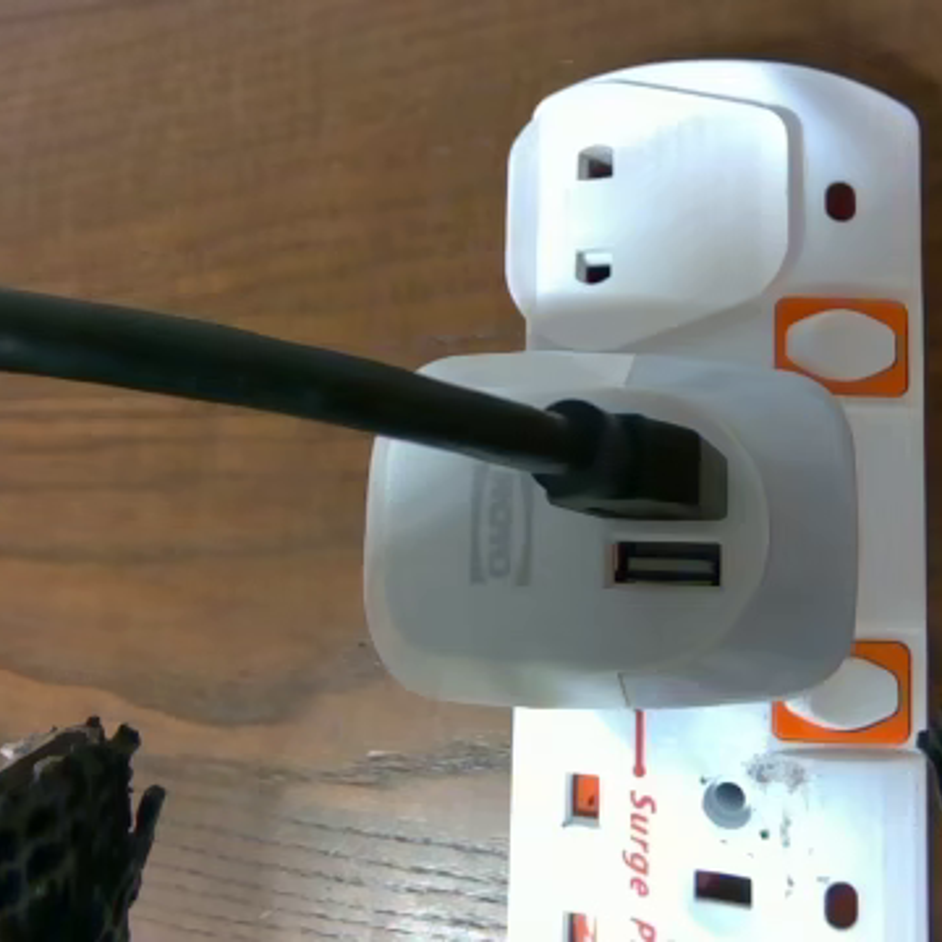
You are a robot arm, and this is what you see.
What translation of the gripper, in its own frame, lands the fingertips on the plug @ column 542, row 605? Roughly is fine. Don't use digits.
One centimetre to the right; one centimetre up; two centimetres forward

